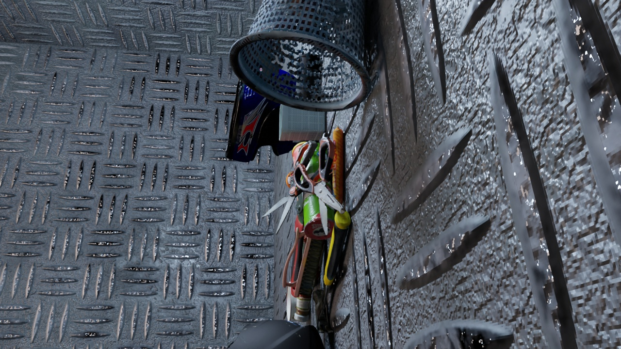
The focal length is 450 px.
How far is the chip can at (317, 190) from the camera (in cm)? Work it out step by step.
Opposite edges: (309, 140), (324, 239)
Physical size across the view ≈ 22.1 cm
Size in pixels = √((324 - 309)² + (239 - 140)²) = 100 px
Distance = focal length × physical size / size in pixels = 450 × 22.1 / 100 = 99.5 cm
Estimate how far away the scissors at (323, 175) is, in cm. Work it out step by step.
Opposite edges: (326, 137), (322, 235)
Physical size across the view ≈ 19.1 cm
Size in pixels = √((326 - 322)² + (235 - 137)²) = 98 px
Distance = focal length × physical size / size in pixels = 450 × 19.1 / 98 = 87.7 cm
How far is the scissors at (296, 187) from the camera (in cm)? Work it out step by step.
Opposite edges: (315, 143), (276, 232)
Physical size across the view ≈ 20.9 cm
Size in pixels = √((315 - 276)² + (232 - 143)²) = 97 px
Distance = focal length × physical size / size in pixels = 450 × 20.9 / 97 = 97.0 cm
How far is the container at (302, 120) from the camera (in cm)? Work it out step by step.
Opposite edges: (278, 123), (325, 123)
Physical size across the view ≈ 11.9 cm
Size in pixels = 325 - 278 = 47 px
Distance = focal length × physical size / size in pixels = 450 × 11.9 / 47 = 113.9 cm
